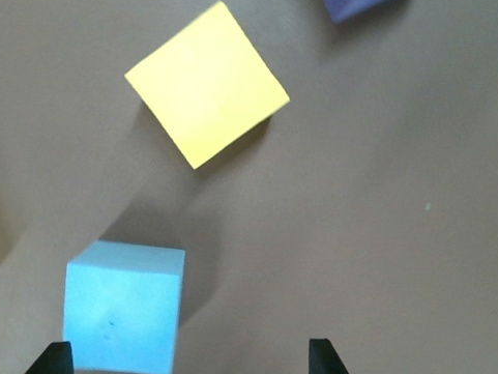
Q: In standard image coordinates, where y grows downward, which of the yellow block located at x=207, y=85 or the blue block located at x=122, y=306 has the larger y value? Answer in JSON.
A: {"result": "the blue block"}
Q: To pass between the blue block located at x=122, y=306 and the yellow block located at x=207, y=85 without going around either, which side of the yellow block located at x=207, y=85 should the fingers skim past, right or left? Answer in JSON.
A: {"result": "left"}
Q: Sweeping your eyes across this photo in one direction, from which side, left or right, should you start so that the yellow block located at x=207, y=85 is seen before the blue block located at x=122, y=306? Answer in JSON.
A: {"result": "right"}
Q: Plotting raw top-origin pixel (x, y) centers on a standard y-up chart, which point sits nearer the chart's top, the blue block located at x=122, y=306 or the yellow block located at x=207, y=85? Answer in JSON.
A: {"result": "the blue block"}
